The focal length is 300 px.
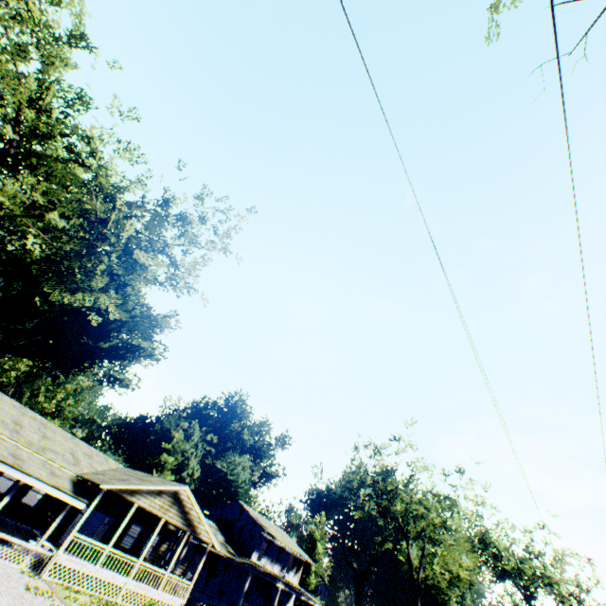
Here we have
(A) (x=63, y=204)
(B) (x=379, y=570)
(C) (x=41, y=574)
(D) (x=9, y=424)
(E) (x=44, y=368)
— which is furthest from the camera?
(B) (x=379, y=570)

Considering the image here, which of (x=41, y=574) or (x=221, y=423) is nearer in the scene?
(x=41, y=574)

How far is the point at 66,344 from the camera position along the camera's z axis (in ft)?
154

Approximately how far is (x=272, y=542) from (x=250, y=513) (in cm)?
416

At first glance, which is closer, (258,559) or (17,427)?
(17,427)

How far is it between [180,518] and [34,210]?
21985 millimetres

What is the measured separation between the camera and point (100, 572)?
59.5ft

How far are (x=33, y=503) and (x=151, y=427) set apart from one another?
32980mm

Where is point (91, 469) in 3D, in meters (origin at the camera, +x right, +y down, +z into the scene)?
(-16.17, 12.70, 23.16)

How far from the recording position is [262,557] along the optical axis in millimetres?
36062

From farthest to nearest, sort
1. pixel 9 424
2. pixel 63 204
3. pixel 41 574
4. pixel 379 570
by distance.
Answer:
pixel 379 570 → pixel 9 424 → pixel 41 574 → pixel 63 204

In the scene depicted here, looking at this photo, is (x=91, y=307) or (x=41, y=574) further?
(x=91, y=307)

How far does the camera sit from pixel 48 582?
15875 millimetres

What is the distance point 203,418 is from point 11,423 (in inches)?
1686

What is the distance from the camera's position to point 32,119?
14203mm

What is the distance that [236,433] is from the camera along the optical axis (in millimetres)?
58875

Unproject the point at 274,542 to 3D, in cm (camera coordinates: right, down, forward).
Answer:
(-360, 2981, 3778)

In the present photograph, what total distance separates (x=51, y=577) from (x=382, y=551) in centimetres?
7783

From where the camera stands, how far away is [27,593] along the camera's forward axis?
13281 millimetres

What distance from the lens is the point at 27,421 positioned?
22.3 m

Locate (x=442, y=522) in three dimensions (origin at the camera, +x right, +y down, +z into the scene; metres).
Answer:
(14.63, 22.96, 31.73)

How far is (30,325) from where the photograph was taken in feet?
133

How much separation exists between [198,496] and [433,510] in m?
38.0
